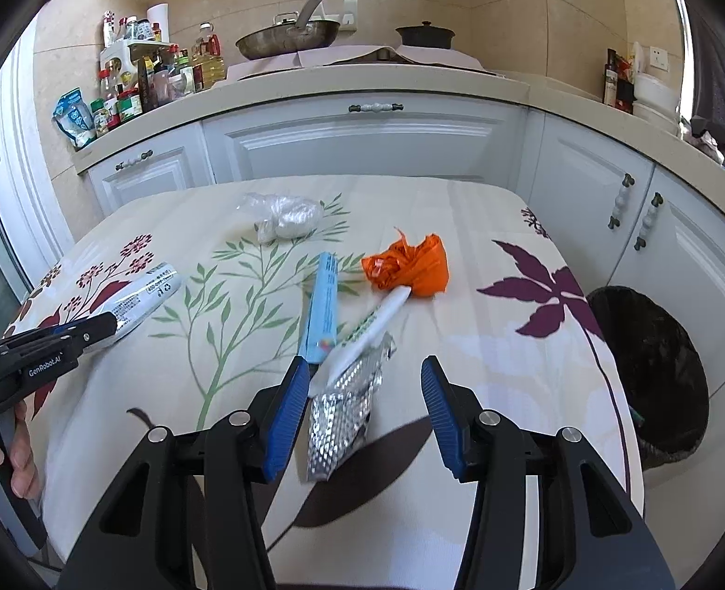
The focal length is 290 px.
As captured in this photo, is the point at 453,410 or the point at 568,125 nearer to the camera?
the point at 453,410

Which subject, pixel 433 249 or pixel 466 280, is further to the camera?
pixel 466 280

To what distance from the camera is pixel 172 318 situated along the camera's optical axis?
0.638ft

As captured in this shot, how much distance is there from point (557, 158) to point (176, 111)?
2.894ft

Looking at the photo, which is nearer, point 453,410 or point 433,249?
point 453,410

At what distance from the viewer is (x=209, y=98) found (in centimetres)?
43.9

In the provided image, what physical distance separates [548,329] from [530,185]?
660 millimetres

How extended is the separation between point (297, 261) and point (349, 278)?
52mm

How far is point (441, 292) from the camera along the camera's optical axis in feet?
0.671

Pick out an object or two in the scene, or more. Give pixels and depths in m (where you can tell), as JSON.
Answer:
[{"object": "black-lined trash bin", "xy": [653, 368]}, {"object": "clear plastic wad", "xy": [281, 218]}, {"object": "crumpled orange bag", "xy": [412, 266], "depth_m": 0.187}, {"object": "crumpled silver foil wrapper", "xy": [341, 420], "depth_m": 0.127}, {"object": "light blue sachet", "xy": [322, 308], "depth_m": 0.186}, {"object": "table", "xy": [458, 211], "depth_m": 0.300}]

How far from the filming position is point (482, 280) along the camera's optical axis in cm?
21.3

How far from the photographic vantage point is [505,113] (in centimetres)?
55.4

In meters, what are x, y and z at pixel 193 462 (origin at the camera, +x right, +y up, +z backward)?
(-0.049, -0.049, -0.062)

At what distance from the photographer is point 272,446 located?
2.82 inches

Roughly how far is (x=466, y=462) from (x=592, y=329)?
180mm

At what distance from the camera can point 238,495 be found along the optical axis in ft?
0.160

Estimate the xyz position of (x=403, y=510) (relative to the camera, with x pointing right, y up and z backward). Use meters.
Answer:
(0.018, -0.097, -0.102)

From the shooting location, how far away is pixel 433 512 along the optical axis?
100 millimetres
